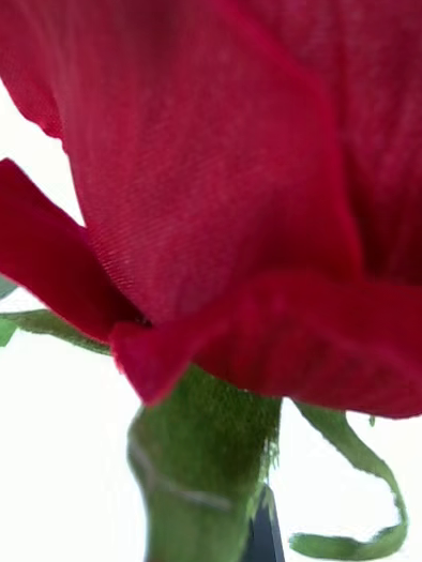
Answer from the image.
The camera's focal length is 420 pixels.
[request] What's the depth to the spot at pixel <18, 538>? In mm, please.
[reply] Its depth is about 287 mm.
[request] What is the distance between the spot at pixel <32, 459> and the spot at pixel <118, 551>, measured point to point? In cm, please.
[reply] roughly 9.1 cm
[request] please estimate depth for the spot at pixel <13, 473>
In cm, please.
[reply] Approximately 28.6 cm.
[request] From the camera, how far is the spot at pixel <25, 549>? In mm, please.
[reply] About 288 mm.
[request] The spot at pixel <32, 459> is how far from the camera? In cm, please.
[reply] Close to 28.8 cm.
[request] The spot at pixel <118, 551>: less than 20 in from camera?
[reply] Yes.
